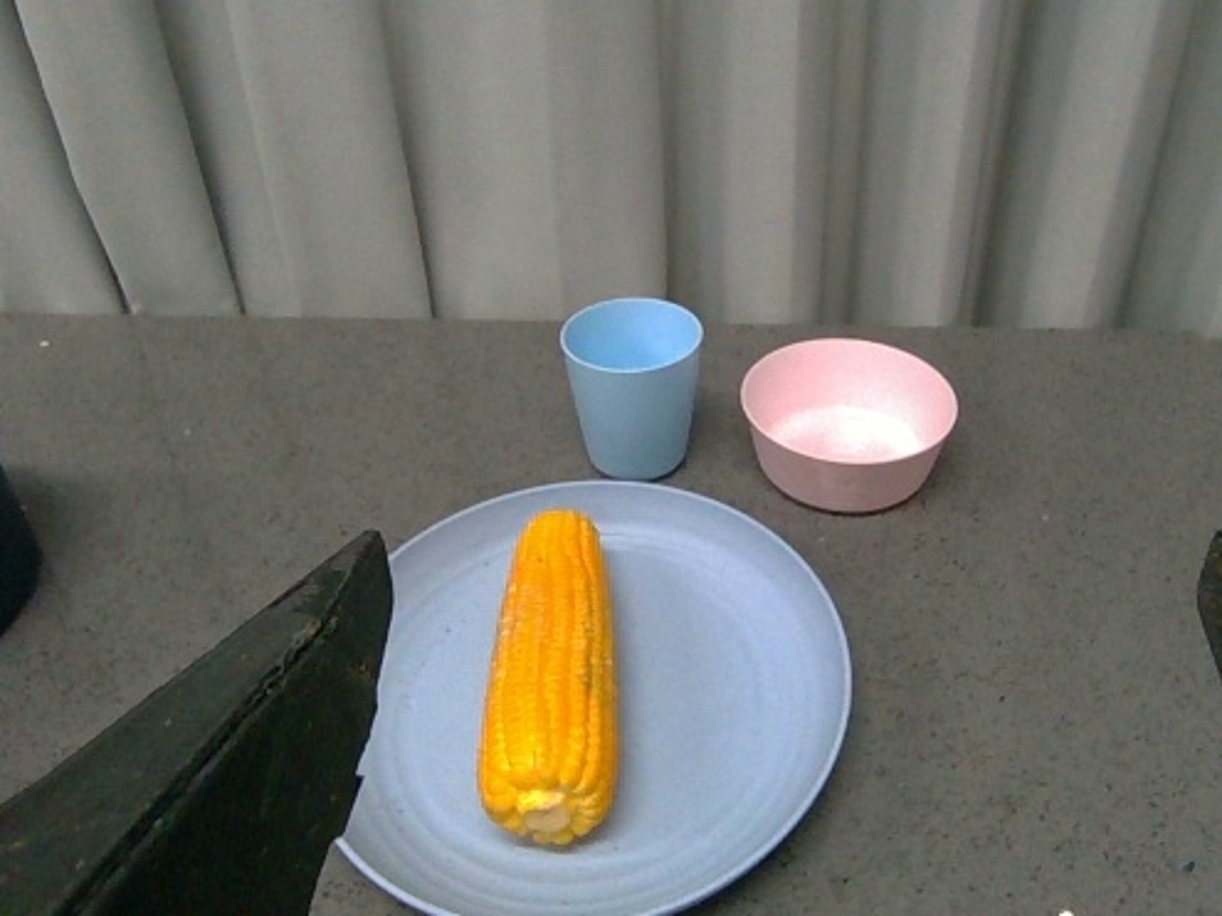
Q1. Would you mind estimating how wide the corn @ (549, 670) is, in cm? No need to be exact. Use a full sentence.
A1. A grasp on the corn @ (549, 670) requires a jaw opening of about 5 centimeters.

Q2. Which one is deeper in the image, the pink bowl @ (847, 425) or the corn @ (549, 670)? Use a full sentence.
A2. Depth comparison of the corn @ (549, 670) and the pink bowl @ (847, 425): the farther is the pink bowl.

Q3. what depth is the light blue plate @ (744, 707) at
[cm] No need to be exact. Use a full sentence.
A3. The light blue plate @ (744, 707) lies at roughly 41 centimeters from the camera.

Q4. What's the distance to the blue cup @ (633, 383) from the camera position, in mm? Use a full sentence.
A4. Seen from the camera, the blue cup @ (633, 383) lies at a depth of 507 millimeters.

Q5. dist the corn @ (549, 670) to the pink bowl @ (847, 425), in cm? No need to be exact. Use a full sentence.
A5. Taking depth into account, the corn @ (549, 670) and the pink bowl @ (847, 425) are 27 centimeters apart.

